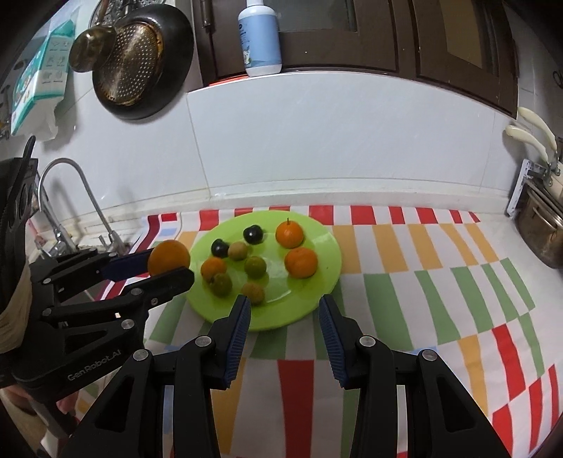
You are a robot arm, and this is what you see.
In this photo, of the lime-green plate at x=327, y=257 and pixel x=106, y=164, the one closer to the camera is the lime-green plate at x=327, y=257.
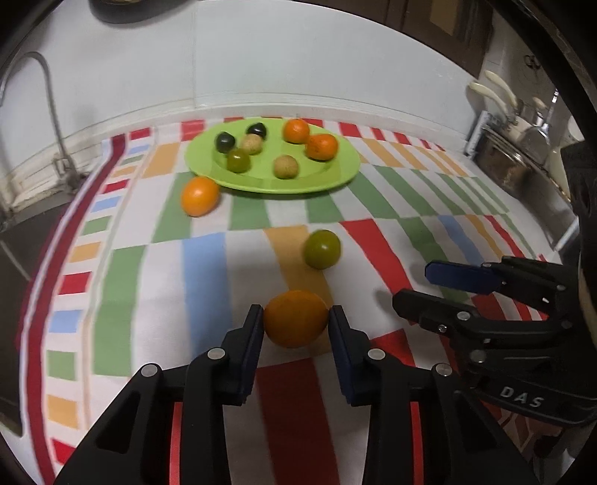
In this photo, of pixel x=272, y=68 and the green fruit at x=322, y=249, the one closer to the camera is the green fruit at x=322, y=249.
